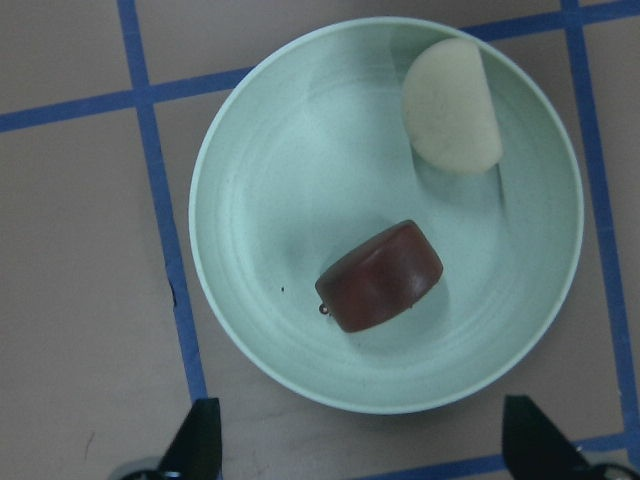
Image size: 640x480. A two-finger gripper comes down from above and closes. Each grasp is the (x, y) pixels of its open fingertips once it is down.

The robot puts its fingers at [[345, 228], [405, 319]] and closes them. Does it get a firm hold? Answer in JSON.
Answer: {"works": true}

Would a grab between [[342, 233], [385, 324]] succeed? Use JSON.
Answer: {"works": true}

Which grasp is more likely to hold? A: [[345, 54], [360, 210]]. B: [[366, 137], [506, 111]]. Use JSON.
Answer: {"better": "B", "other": "misses"}

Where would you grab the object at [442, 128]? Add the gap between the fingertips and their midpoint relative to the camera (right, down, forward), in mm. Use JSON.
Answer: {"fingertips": [[420, 46], [455, 194]], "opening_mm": 78, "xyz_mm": [59, -61, 240]}

